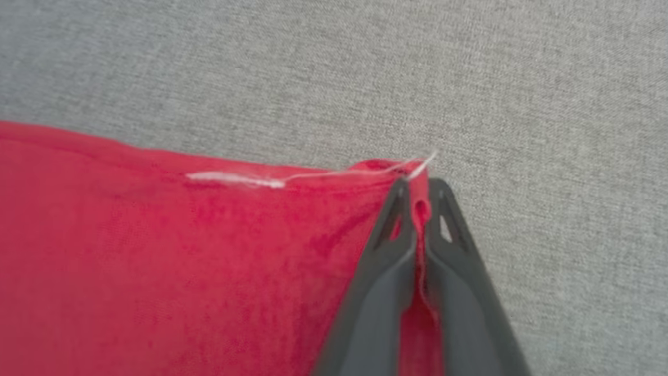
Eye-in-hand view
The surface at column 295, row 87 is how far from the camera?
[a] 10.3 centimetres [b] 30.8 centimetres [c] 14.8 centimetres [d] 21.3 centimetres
c
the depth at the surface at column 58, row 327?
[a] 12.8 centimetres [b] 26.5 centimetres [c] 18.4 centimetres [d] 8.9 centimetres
a
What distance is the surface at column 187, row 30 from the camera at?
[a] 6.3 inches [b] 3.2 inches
a
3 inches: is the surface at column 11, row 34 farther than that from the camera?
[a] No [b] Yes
b
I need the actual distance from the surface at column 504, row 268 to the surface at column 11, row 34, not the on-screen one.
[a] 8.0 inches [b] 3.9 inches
a
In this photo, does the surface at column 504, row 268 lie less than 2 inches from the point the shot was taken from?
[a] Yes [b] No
b
